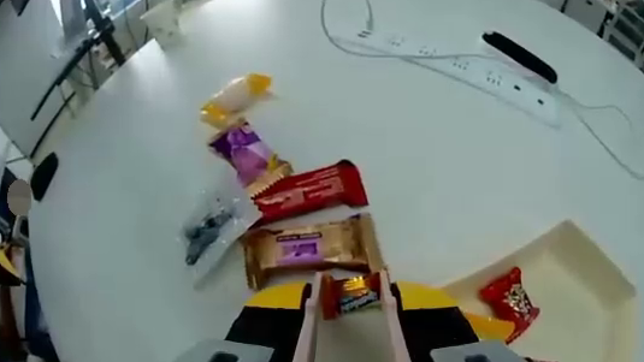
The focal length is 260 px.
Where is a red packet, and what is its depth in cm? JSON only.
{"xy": [332, 185], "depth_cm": 17.1}
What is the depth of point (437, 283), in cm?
14.3
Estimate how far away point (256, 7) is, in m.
0.394
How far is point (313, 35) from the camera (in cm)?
30.6
